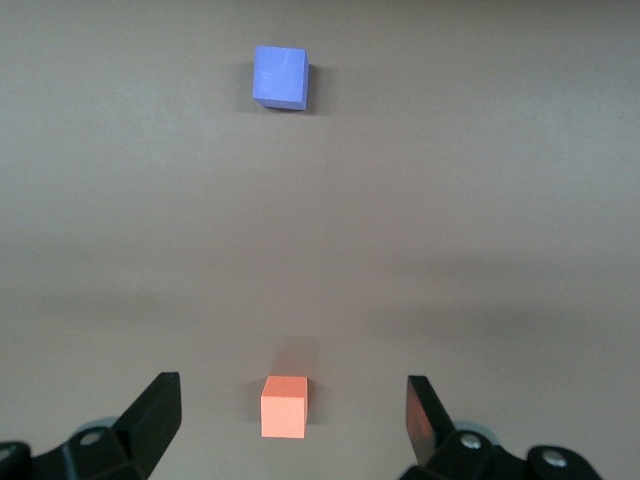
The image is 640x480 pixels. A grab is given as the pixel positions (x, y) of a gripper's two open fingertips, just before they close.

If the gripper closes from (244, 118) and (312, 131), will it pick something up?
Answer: No

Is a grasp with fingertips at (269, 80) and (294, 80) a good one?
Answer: No

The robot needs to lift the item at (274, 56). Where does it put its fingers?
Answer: [[250, 78], [313, 82]]

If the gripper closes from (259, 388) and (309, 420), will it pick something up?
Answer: Yes

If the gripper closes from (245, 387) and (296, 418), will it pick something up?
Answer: No

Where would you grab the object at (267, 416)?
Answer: [[258, 403], [313, 405]]

